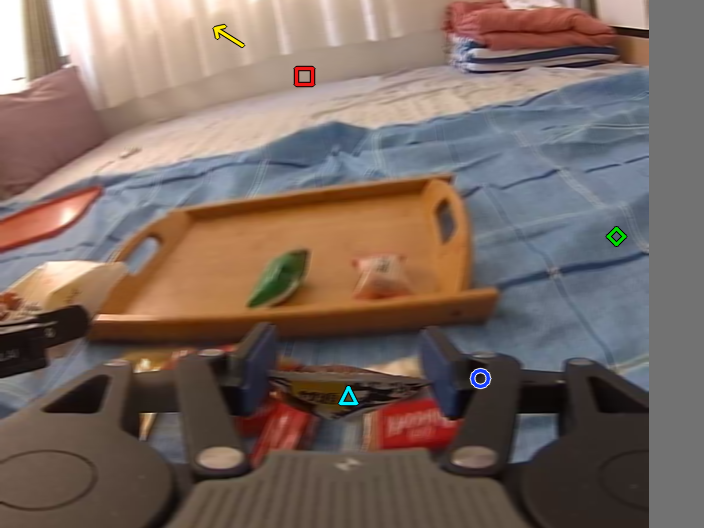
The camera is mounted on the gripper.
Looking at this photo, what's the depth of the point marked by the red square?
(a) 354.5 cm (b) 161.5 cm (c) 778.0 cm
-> b
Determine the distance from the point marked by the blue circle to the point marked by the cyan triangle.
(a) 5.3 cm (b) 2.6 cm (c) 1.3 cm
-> a
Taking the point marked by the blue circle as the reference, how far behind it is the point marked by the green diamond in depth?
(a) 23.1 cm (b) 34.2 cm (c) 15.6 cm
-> a
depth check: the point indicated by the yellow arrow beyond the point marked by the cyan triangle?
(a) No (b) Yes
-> b
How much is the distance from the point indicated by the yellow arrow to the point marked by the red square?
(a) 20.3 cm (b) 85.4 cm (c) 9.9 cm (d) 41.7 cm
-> d
